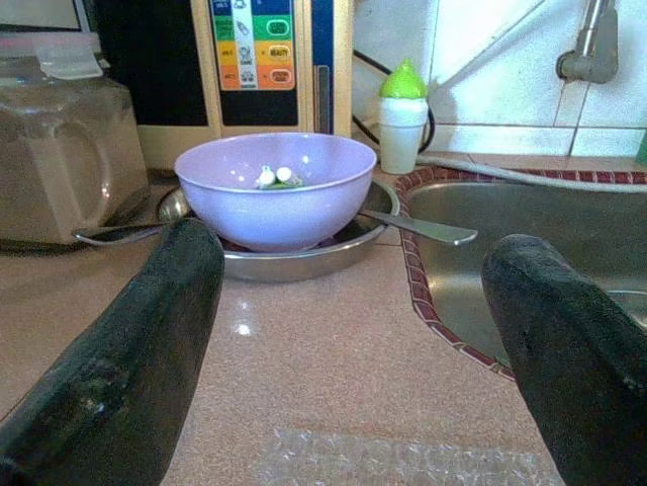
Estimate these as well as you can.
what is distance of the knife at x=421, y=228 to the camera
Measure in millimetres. 242
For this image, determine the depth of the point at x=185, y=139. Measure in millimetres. 394
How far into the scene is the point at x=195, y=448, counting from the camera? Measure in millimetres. 168
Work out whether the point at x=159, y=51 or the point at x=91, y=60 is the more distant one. point at x=159, y=51
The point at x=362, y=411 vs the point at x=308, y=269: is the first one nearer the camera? Yep.
